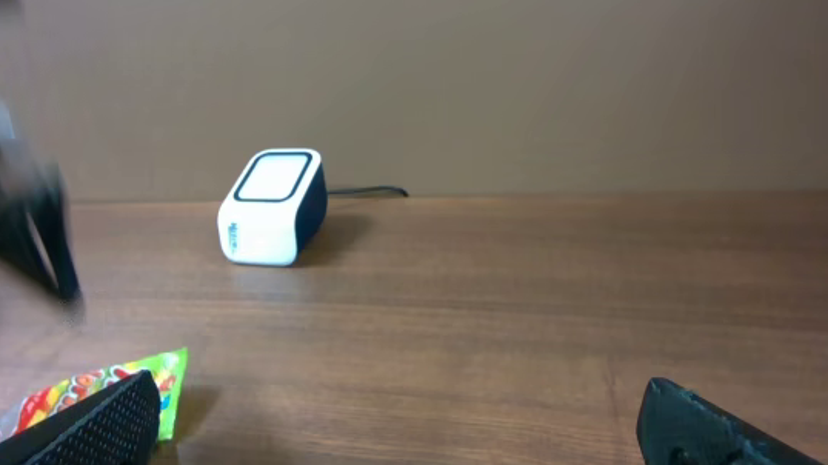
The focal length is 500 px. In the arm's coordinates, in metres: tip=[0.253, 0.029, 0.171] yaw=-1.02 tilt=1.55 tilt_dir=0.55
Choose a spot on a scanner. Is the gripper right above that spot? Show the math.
Scanner: at (274, 208)
Going straight down, the gripper lands: below the picture
Gap right in the picture ≈ -0.140 m
Gap up in the picture ≈ 0.388 m
Picture right, in the arm's axes = (cos(yaw), sin(yaw)) = (cos(-1.02), sin(-1.02)) = (0.523, -0.852)
Picture up, in the arm's axes = (-sin(yaw), cos(yaw)) = (0.852, 0.523)
Move = gap right × picture right + gap up × picture up = -0.140 × (0.523, -0.852) + 0.388 × (0.852, 0.523) = (0.257, 0.322) m
Target = tip + move = (0.253, 0.029) + (0.257, 0.322) = (0.510, 0.351) m
Distance to move = √(0.257² + 0.322²) = 0.412 m
Lined up (within 0.02 m)? 0.412 ≥ 0.02, so no
